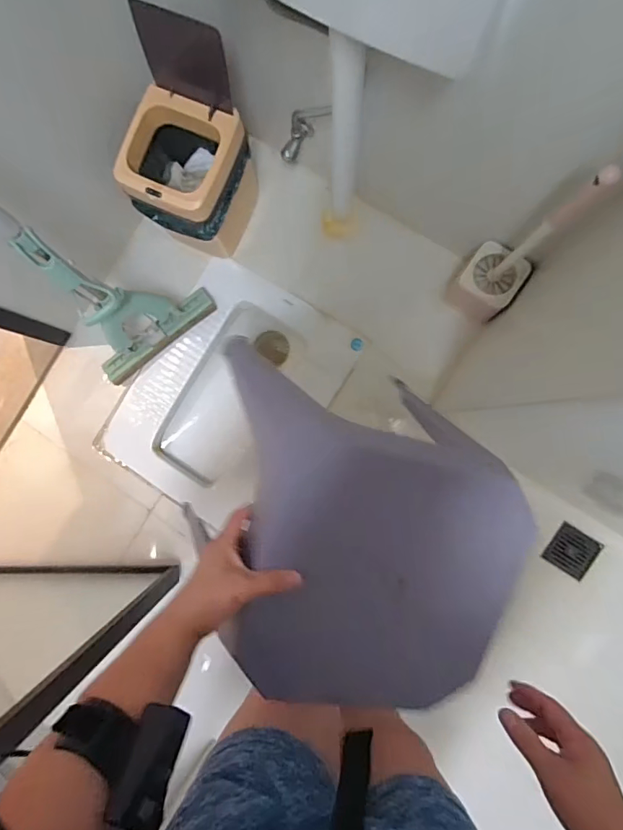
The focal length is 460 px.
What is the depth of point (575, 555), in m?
1.050
